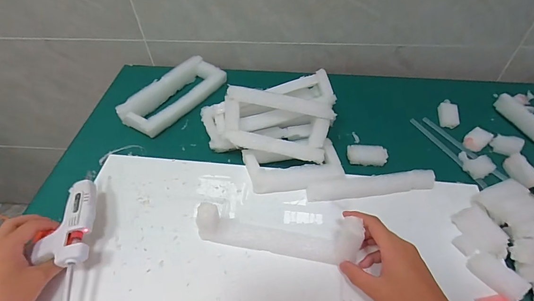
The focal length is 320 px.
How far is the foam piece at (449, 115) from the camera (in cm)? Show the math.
Edges: (448, 99), (448, 128)
Actual size ≈ 5.3 cm
Size in the image = 128 − 99 = 29 px
Depth = focal length × actual size / size in the image = 320 × 5.3 / 29 = 58.5 cm
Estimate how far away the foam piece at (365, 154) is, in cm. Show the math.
Edges: (347, 154), (388, 156)
Actual size ≈ 6.9 cm
Size in the image = √((388 − 347)² + (156 − 154)²) = 41 px
Depth = focal length × actual size / size in the image = 320 × 6.9 / 41 = 53.9 cm
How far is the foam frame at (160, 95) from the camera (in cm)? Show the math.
Edges: (127, 126), (213, 65)
Actual size ≈ 20.7 cm
Size in the image = √((213 − 127)² + (126 − 65)²) = 105 px
Depth = focal length × actual size / size in the image = 320 × 20.7 / 105 = 63.1 cm
